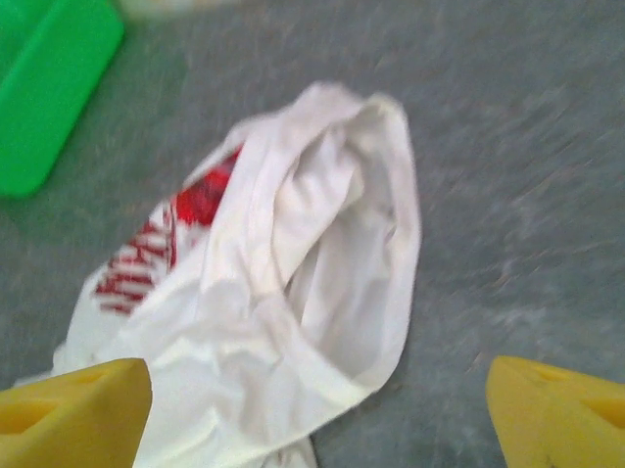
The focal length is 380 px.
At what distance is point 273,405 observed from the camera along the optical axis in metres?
0.221

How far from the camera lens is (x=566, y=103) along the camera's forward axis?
25.4cm

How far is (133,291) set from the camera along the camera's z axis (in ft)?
0.979

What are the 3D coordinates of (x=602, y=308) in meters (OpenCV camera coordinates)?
(0.155, 0.040, 0.201)

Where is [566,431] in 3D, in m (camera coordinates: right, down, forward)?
(0.044, 0.034, 0.065)

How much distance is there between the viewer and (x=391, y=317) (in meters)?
0.243

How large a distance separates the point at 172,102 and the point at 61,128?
0.173 metres

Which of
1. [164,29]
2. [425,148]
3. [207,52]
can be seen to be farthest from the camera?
[164,29]

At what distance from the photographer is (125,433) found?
83 mm

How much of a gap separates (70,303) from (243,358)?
24.7 cm

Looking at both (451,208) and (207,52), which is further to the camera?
(207,52)

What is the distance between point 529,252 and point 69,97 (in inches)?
22.32

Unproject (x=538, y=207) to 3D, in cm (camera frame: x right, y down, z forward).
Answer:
(14.1, -1.7, 23.5)

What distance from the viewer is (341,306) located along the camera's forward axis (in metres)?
0.253

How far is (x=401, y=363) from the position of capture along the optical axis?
23.2 centimetres

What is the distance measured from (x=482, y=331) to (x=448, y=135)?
14.4 centimetres

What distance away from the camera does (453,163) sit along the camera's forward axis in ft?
0.890

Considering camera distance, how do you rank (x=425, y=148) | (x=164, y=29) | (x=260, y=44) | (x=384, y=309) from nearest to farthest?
(x=384, y=309)
(x=425, y=148)
(x=260, y=44)
(x=164, y=29)

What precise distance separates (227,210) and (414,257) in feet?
0.416

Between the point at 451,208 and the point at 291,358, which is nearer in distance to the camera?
the point at 291,358

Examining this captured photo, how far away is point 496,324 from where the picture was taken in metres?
0.219

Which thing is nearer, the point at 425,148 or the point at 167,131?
the point at 425,148

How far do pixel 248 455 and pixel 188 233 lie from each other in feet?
0.497
